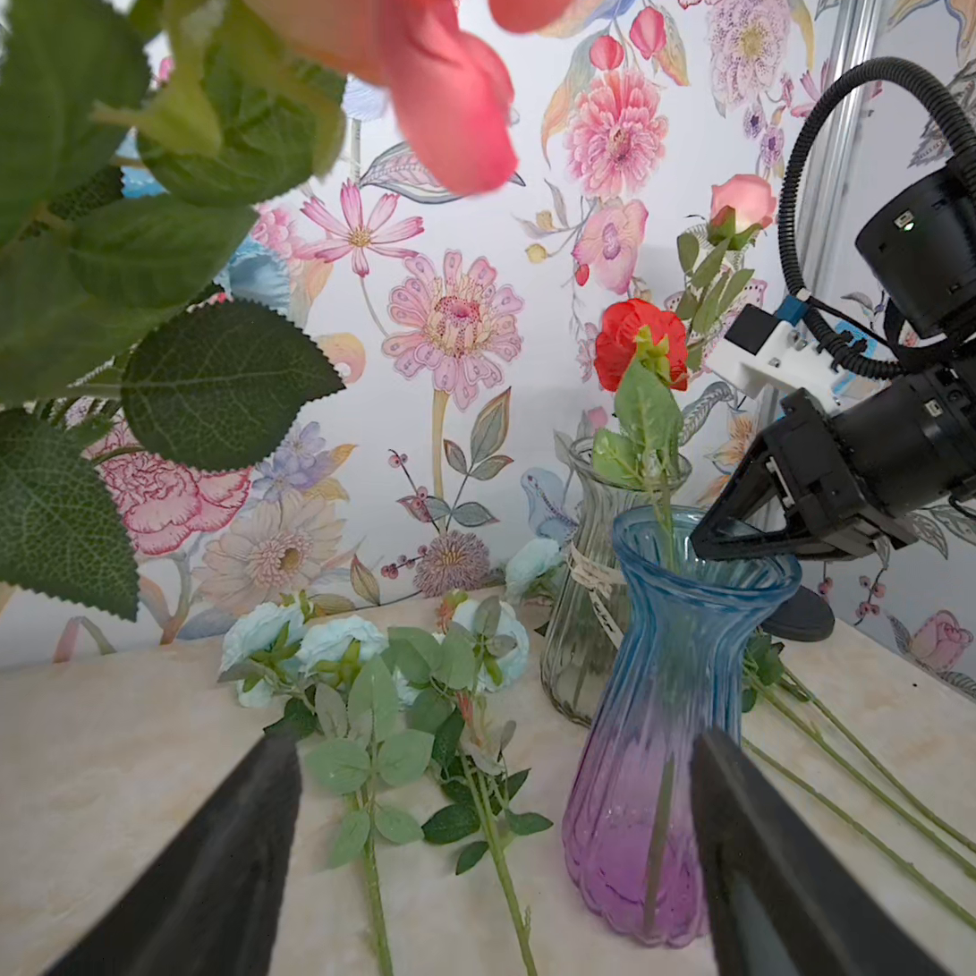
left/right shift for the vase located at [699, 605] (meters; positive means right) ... +0.10
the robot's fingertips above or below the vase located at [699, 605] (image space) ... below
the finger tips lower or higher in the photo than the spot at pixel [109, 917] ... higher
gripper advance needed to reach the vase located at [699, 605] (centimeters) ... 18
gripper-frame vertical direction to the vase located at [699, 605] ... down
